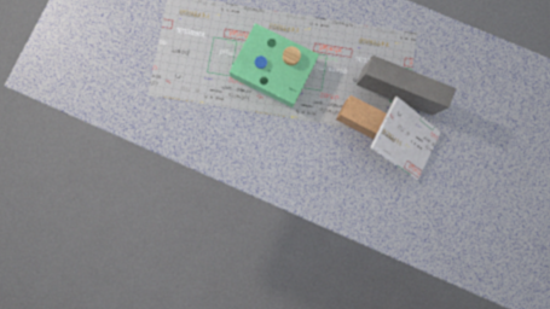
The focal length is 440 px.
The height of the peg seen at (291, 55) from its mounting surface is 15 millimeters.
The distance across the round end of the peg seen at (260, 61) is 25 millimeters.
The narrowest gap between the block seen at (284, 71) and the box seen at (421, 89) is 97 millimeters.
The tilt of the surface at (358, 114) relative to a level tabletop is 1 deg.
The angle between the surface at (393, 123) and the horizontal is 29 deg.
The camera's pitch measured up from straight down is 5 deg.
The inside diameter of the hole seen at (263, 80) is 18 millimeters.
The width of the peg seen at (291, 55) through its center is 36 millimeters.
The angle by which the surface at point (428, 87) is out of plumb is 90 deg.
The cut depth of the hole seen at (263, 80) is 27 millimeters.
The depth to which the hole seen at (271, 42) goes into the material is 15 millimeters.
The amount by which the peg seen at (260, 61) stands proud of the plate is 9 millimeters.
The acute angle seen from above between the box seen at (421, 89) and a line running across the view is 23 deg.
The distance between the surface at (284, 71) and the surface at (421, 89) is 269 millimeters.
